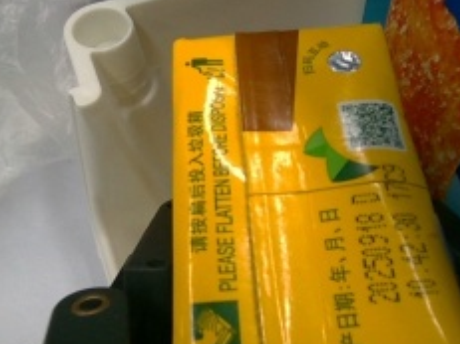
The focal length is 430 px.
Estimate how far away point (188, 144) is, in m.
0.082
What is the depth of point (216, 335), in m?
0.067
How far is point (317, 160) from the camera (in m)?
0.079
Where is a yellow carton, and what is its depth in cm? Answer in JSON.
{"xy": [323, 319], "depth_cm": 6.7}
